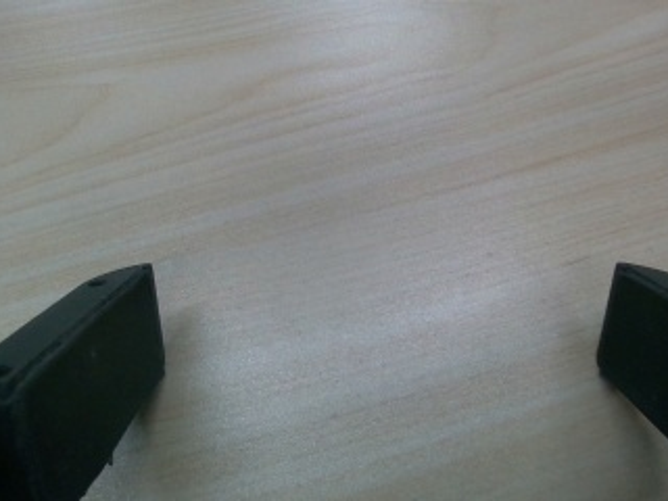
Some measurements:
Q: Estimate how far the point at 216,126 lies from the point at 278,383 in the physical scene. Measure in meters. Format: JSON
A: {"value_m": 0.080}
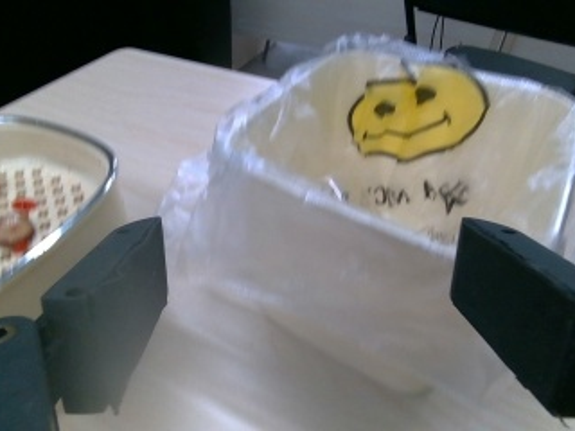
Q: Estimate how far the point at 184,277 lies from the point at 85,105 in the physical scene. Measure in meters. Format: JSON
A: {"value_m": 0.355}
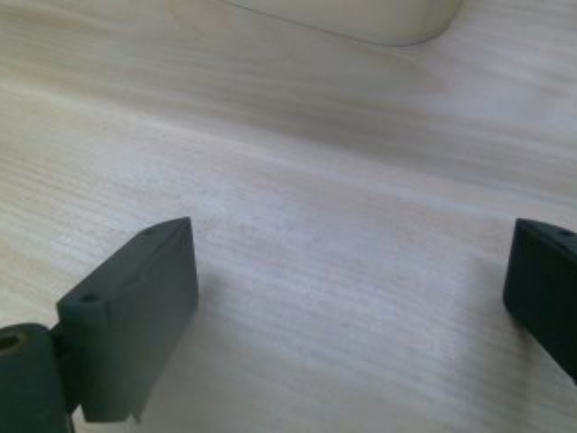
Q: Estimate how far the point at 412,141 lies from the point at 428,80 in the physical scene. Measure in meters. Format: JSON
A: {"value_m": 0.030}
